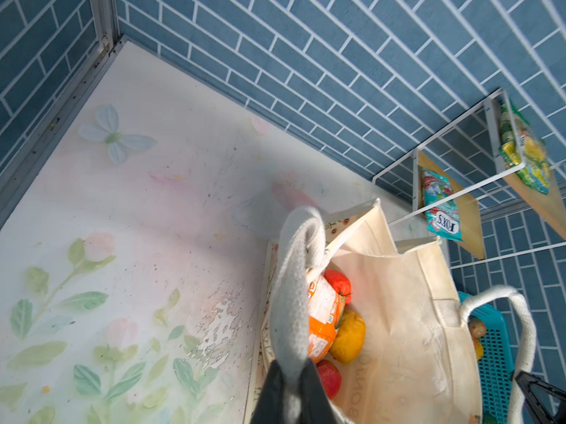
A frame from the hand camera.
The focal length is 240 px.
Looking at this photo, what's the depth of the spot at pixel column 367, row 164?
Roughly 76.3 cm.
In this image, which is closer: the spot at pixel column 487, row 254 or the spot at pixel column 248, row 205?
The spot at pixel column 248, row 205.
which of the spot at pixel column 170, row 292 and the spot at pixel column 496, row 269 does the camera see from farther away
The spot at pixel column 496, row 269.
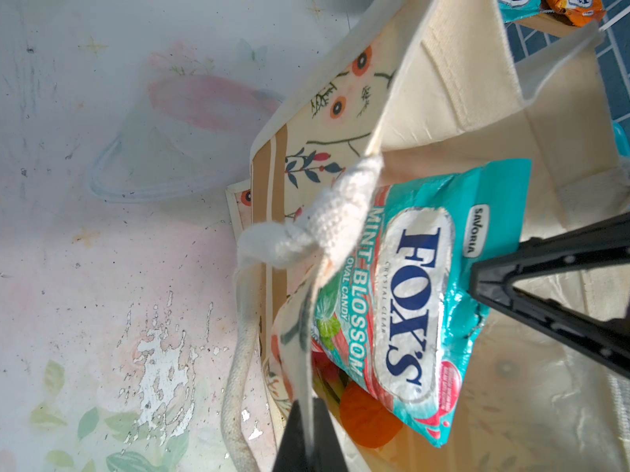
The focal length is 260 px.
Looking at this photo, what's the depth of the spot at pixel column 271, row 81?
Roughly 40.9 cm.
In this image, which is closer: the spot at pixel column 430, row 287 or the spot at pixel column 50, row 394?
The spot at pixel column 430, row 287.
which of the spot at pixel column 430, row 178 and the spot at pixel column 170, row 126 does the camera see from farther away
The spot at pixel column 170, row 126.
